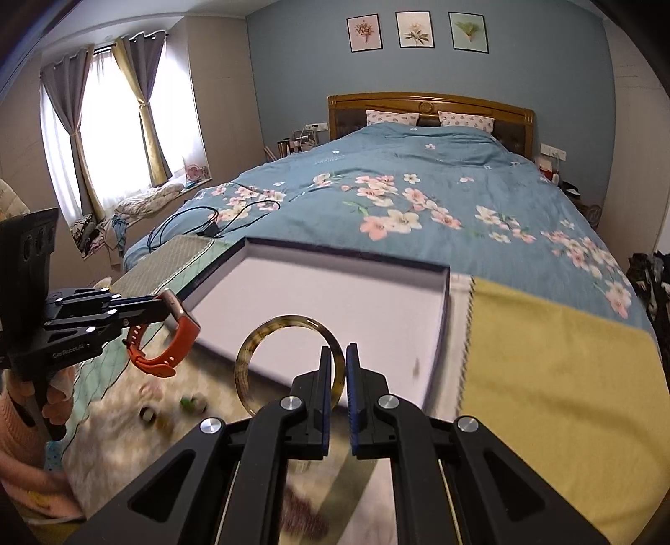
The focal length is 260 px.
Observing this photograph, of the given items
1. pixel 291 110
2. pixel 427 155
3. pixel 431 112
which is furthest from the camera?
pixel 291 110

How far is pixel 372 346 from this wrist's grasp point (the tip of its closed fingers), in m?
0.12

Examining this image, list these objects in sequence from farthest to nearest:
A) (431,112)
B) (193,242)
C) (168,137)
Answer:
(168,137), (431,112), (193,242)

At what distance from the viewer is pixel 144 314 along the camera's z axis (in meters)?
0.15

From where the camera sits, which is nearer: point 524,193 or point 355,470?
point 355,470

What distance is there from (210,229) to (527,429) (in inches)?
34.69

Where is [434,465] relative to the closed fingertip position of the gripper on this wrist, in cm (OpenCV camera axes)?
(2.3, 0.6, -8.0)

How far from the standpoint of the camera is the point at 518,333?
0.22 m

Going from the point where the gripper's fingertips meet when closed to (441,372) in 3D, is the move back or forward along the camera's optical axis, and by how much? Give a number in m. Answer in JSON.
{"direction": "forward", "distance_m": 0.078}

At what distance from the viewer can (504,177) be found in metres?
0.95

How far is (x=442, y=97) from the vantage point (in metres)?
1.50

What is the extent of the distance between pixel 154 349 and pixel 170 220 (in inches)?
33.94

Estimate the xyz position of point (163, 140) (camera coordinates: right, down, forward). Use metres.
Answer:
(-1.714, -1.481, 1.785)

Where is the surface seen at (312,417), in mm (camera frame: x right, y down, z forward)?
(-7, 39, 72)

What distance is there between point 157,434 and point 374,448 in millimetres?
228

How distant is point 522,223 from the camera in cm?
61.8

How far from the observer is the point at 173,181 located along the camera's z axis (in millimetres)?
2042

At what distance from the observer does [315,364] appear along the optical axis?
8.99 inches

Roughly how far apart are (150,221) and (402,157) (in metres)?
2.00

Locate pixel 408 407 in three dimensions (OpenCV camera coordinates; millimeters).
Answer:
(23, 38, 74)

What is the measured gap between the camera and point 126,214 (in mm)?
1554

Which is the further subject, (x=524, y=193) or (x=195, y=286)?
(x=524, y=193)

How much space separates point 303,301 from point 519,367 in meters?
0.24

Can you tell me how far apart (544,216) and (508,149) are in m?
1.31

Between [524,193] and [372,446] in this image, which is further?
[524,193]

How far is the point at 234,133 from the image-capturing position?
7.205 ft

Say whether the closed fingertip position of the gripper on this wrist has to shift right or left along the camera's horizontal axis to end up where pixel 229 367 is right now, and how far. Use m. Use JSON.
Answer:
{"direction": "left", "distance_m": 0.108}
